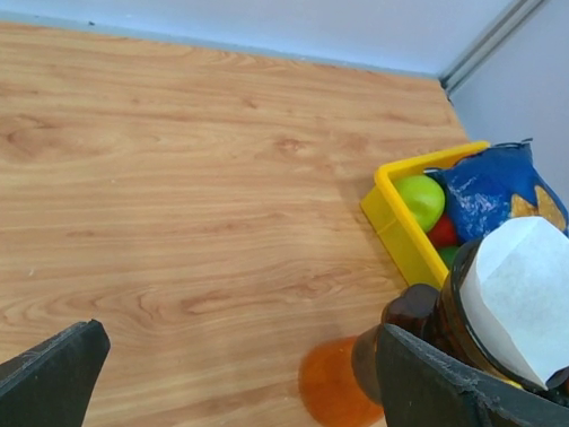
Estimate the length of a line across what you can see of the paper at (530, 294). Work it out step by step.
Actual size ≈ 9.1 cm
Opposite edges: (501, 224), (561, 367)
Apparent size = √((561 − 501)² + (367 − 224)²) = 155 px
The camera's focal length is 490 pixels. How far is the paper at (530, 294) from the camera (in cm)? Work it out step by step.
Distance = focal length × actual size / apparent size = 490 × 9.1 / 155 = 28.8 cm
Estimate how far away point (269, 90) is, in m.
0.64
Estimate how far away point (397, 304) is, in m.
0.37
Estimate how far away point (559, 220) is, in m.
0.56
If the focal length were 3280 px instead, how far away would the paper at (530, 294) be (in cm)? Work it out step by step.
Distance = focal length × actual size / apparent size = 3280 × 9.1 / 155 = 192.6 cm
